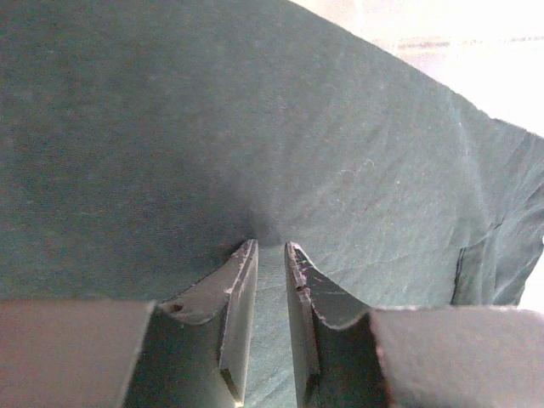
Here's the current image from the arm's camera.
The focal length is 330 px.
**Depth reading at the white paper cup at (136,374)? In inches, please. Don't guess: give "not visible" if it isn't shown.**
not visible

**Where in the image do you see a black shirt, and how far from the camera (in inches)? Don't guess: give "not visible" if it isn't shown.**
(170,127), 4.4 inches

